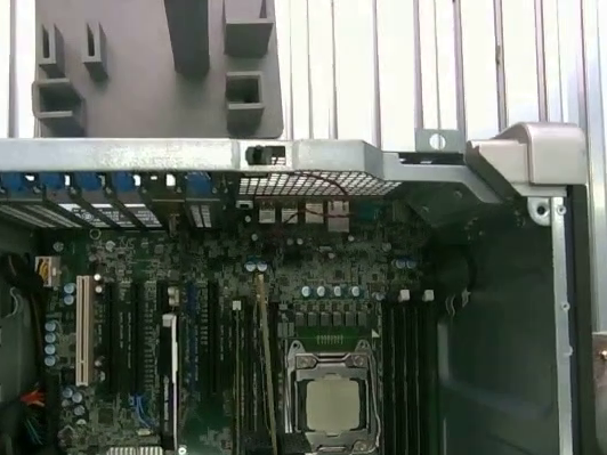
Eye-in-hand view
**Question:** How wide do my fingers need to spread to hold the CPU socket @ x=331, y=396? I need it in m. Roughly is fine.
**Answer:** 0.07 m

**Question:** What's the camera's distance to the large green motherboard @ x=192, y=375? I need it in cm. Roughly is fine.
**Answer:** 37 cm

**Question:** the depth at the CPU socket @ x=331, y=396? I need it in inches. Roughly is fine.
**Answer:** 14 in

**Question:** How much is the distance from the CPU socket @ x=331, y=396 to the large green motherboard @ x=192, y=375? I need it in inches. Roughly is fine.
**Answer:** 4 in

